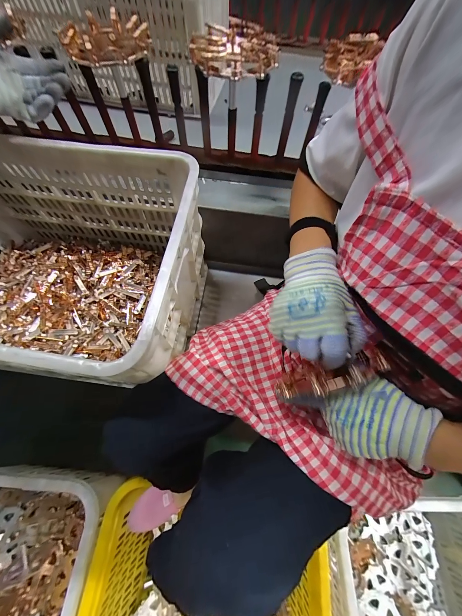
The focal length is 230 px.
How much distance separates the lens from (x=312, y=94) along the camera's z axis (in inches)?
15.25

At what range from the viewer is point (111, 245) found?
22.04 inches

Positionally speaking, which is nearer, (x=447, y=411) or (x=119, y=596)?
(x=447, y=411)

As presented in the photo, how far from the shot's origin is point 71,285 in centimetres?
49.6

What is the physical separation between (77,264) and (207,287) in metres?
0.297

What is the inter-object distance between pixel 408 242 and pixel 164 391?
329 mm

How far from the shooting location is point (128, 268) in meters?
0.522

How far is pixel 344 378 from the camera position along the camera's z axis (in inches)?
9.12

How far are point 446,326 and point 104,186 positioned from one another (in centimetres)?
54.6

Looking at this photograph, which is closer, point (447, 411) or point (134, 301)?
point (447, 411)

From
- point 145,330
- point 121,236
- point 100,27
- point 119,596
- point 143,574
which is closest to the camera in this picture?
point 145,330

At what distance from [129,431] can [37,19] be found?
2.742 ft

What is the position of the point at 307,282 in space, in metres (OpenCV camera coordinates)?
(0.084, -0.028, 0.254)

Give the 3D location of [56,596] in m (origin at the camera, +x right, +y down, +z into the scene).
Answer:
(-0.521, 0.865, 0.693)

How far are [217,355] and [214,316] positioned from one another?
0.219 meters

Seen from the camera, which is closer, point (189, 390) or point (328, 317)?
point (328, 317)

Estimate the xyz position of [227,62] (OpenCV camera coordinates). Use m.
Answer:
(-0.004, -0.342, 0.322)

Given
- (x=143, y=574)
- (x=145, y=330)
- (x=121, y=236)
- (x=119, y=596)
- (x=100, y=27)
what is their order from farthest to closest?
(x=143, y=574)
(x=119, y=596)
(x=121, y=236)
(x=100, y=27)
(x=145, y=330)

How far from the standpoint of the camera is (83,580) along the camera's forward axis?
542mm

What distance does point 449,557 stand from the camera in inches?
32.97

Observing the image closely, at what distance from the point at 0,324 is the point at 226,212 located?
0.496m

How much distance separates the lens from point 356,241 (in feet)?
0.824

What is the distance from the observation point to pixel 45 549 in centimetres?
73.1
